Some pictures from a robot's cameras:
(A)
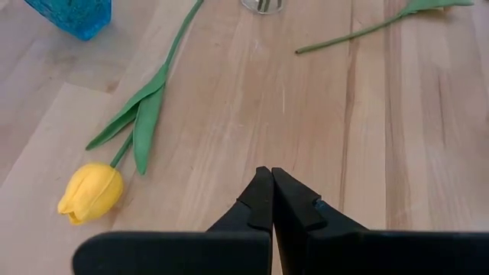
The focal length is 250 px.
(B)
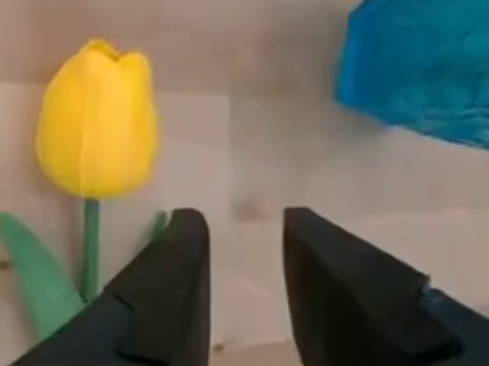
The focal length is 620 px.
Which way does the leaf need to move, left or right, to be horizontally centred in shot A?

right

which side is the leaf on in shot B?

left

